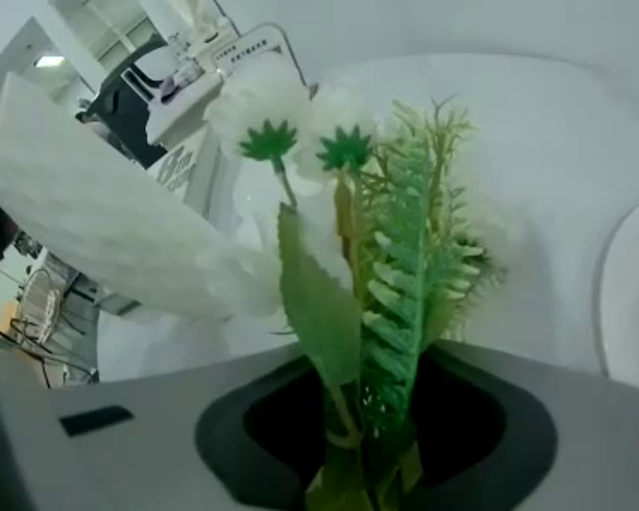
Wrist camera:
Estimate, in the real 3D scene, the distance from the point at (569, 390) to the point at (187, 158). In inches, please. Round it.
Answer:
18
Straight-line distance, the point at (521, 208) to the point at (352, 36) in inches? Round it.
Answer:
17
Does the point at (463, 79) or the point at (521, 208) sit farther from the camera?
Answer:
point at (463, 79)
What is the distance between the camera and the point at (187, 158) in inches? Round it.
Answer:
13
The point at (569, 390) vs the point at (352, 36): is the first one farther from the camera? Write 1 for yes and 0 for no.
Answer:
0
Is the camera more than 20 inches away from the point at (232, 59)? Write 1 for yes and 0 for no.
Answer:
0
Determine whether the point at (513, 331) is located at a distance greater than 3 inches from the camera. Write 1 for yes and 0 for no.
Answer:
1
